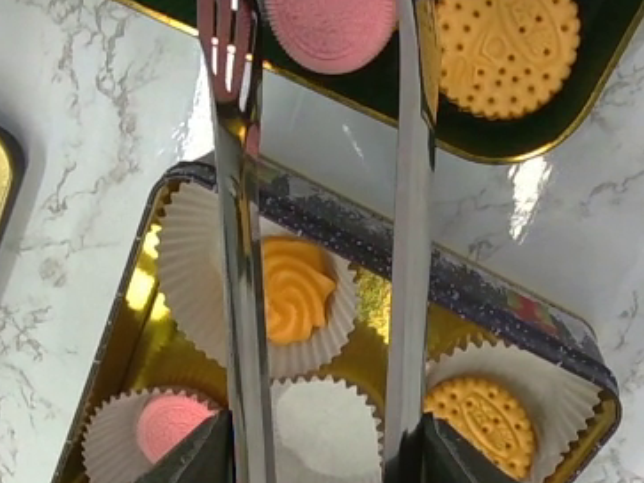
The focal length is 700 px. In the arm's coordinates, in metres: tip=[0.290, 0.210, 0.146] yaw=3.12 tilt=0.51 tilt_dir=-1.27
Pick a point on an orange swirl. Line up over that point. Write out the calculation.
Orange swirl: at (297, 286)
Where the gripper would land: (377, 292)
Gap right in the image ≈ -0.031 m
Gap up in the image ≈ -0.003 m
Image right, in the arm's axes = (cos(yaw), sin(yaw)) = (cos(3.12), sin(3.12)) = (-1.000, 0.022)
Image up, in the arm's axes = (-sin(yaw), cos(yaw)) = (-0.022, -1.000)
Move = gap right × image right + gap up × image up = -0.031 × (-1.000, 0.022) + (-0.003) × (-0.022, -1.000) = (0.031, 0.002) m
Target = tip + move = (0.290, 0.210) + (0.031, 0.002) = (0.321, 0.212) m
Distance to move = √(0.031² + 0.002²) = 0.031 m
Lined up to begin with (within 0.02 m)? 0.031 ≥ 0.02, so no
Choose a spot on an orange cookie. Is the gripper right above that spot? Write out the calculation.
Orange cookie: at (506, 15)
Where the gripper would land: (377, 292)
Gap right in the image ≈ 0.038 m
Gap up in the image ≈ 0.089 m
Image right, in the arm's axes = (cos(yaw), sin(yaw)) = (cos(3.12), sin(3.12)) = (-1.000, 0.022)
Image up, in the arm's axes = (-sin(yaw), cos(yaw)) = (-0.022, -1.000)
Move = gap right × image right + gap up × image up = 0.038 × (-1.000, 0.022) + 0.089 × (-0.022, -1.000) = (-0.040, -0.088) m
Target = tip + move = (0.290, 0.210) + (-0.040, -0.088) = (0.250, 0.122) m
Distance to move = √((-0.040)² + (-0.088)²) = 0.097 m
Lined up (within 0.02 m)? 0.097 ≥ 0.02, so no
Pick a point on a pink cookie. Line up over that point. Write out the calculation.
Pink cookie: at (167, 419)
Where the gripper would land: (377, 292)
Gap right in the image ≈ -0.094 m
Gap up in the image ≈ -0.070 m
Image right, in the arm's axes = (cos(yaw), sin(yaw)) = (cos(3.12), sin(3.12)) = (-1.000, 0.022)
Image up, in the arm's axes = (-sin(yaw), cos(yaw)) = (-0.022, -1.000)
Move = gap right × image right + gap up × image up = -0.094 × (-1.000, 0.022) + (-0.070) × (-0.022, -1.000) = (0.096, 0.068) m
Target = tip + move = (0.290, 0.210) + (0.096, 0.068) = (0.386, 0.278) m
Distance to move = √(0.096² + 0.068²) = 0.118 m
Lined up to begin with (within 0.02 m)? 0.118 ≥ 0.02, so no
